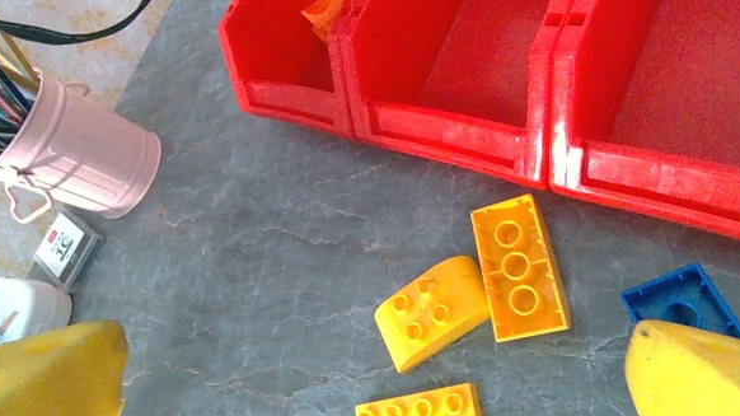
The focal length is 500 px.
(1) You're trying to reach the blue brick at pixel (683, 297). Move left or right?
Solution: right
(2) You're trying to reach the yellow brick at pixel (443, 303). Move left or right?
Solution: right
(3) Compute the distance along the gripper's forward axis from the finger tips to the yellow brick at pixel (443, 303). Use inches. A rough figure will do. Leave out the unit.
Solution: 5
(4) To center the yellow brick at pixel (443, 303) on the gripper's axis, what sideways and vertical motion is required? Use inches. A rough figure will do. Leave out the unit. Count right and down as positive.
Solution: [1, 4]
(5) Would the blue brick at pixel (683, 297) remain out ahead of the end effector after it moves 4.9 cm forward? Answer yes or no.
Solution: Yes.
